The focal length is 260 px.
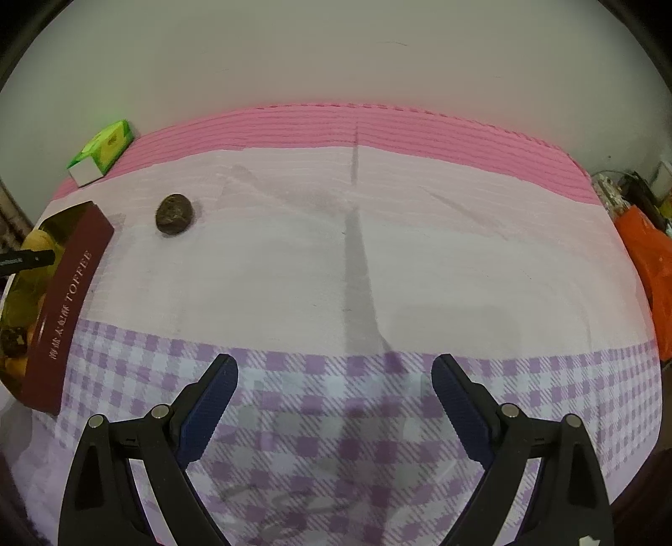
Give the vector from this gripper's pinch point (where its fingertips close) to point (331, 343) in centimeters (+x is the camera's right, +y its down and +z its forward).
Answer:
(-0.3, 0.0, 2.9)

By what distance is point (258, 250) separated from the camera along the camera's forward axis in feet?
0.644

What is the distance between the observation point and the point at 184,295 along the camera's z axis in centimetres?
17.6

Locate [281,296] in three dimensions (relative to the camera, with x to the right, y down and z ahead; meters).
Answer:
(-0.036, 0.008, 0.176)

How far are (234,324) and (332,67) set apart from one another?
1.256ft

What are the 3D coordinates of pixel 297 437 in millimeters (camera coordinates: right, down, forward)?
(-21, 87, 129)

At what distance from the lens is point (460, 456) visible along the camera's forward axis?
0.390 feet

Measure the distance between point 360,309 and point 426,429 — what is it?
0.286 ft

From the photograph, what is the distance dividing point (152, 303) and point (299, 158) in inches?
8.23

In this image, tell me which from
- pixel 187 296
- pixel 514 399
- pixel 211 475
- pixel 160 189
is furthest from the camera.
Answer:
pixel 160 189

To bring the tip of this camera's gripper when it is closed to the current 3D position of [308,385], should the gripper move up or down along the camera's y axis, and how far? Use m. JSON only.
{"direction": "down", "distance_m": 0.023}

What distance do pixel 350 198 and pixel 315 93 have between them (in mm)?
253

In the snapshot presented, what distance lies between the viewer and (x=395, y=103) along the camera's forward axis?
0.334 m

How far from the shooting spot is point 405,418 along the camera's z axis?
133 millimetres

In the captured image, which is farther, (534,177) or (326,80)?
(326,80)

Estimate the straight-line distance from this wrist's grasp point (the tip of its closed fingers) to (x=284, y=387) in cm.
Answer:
4.3

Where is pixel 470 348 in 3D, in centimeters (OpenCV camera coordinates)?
(9.2, 4.3, 15.5)

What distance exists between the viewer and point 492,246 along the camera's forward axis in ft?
0.656

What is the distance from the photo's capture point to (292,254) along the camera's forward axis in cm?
19.4

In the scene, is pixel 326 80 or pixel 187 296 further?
pixel 326 80

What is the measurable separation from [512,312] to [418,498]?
0.494ft

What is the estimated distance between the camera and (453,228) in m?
0.209

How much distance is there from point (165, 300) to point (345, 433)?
162 millimetres

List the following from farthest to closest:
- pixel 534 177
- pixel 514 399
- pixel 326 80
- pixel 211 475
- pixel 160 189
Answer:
pixel 326 80 → pixel 534 177 → pixel 160 189 → pixel 514 399 → pixel 211 475

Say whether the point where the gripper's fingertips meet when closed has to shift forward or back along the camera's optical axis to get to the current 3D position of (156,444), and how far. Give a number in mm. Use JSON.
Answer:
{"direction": "back", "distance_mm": 81}

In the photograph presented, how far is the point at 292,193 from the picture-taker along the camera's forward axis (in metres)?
0.229

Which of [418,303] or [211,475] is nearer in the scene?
[211,475]
